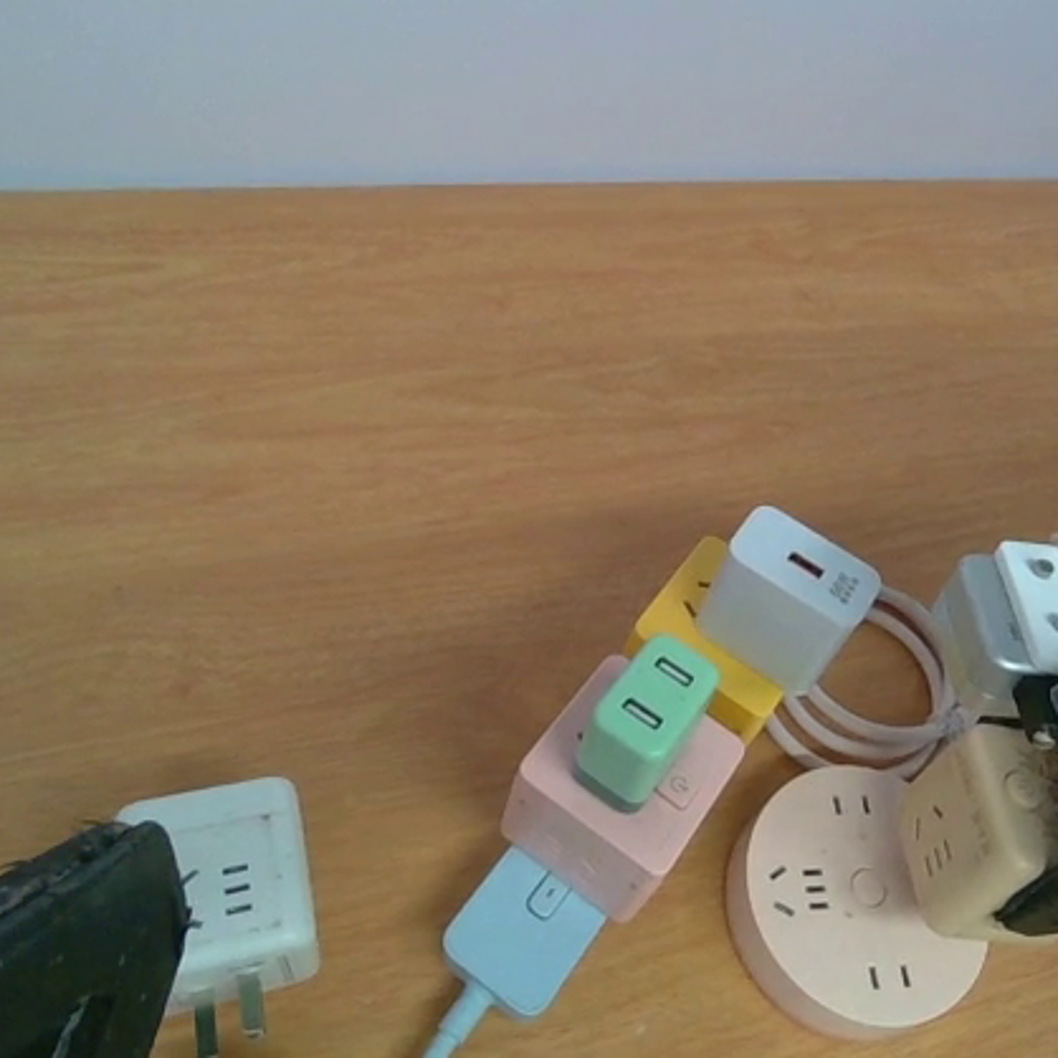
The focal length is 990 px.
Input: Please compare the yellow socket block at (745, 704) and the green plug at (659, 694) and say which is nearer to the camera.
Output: the green plug
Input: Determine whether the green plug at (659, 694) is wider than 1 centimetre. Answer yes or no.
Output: yes
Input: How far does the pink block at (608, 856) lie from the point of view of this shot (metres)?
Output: 0.322 metres
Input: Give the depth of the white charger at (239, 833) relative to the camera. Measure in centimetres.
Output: 31.8 centimetres
